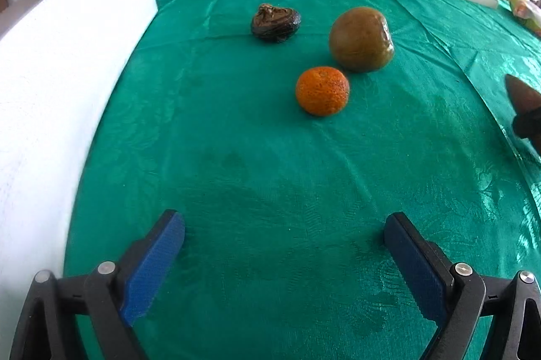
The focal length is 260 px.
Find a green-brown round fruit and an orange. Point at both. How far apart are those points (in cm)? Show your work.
Green-brown round fruit: pixel (360, 40), depth ≈ 15.4 cm
Orange: pixel (323, 89), depth ≈ 13.8 cm
Difference across the image ≈ 4.7 cm
Depth difference = 15.4 − 13.8 = 1.6 cm
Straight-line distance = √(difference across the image² + depth difference²) = √(4.7² + 1.6²) = 5.0 cm
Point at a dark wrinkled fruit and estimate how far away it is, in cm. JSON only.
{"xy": [274, 23], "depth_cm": 18.9}
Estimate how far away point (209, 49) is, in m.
0.20
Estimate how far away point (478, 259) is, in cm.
9.5
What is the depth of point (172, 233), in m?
0.10
